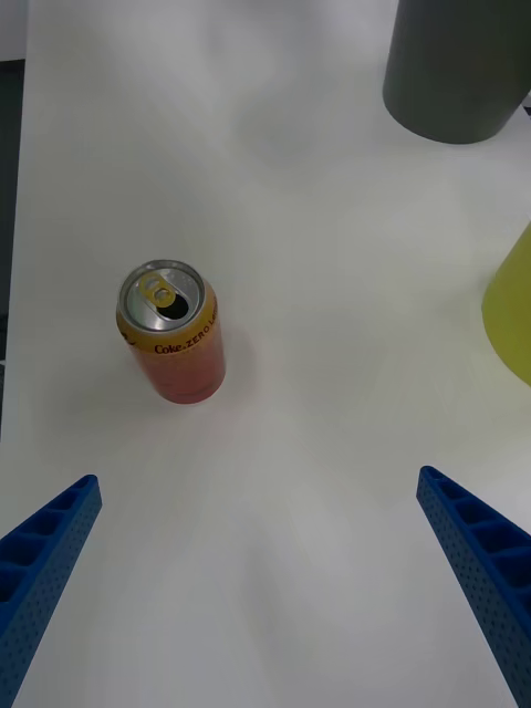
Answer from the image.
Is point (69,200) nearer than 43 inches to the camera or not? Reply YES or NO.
YES

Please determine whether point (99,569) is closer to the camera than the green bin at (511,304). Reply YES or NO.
YES

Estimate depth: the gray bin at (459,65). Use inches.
approximately 16.9 inches

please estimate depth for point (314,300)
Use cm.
approximately 41.6 centimetres

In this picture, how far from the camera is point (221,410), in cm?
approximately 36.4 centimetres

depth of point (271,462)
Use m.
approximately 0.348 metres

